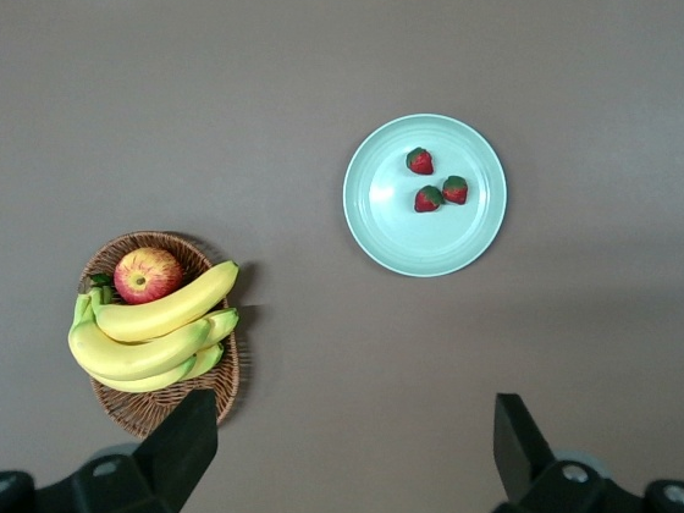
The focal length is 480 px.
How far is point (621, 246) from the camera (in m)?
0.587
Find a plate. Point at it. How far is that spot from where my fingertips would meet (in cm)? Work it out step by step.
Where the fingertips would meet: pixel (356, 420), depth ≈ 16.4 cm
Plate: pixel (395, 229), depth ≈ 60.2 cm
Forward = object depth - fingertip depth = 60.2 - 16.4 = 43.8 cm
Right of the fingertips ≈ 2.2 cm
Down from the fingertips ≈ -7.7 cm
Total distance = √(forward² + right² + down²) = √(43.8² + 2.2² + (-7.7)²) = 44.5 cm
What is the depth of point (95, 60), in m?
0.624
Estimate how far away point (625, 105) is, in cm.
57.8
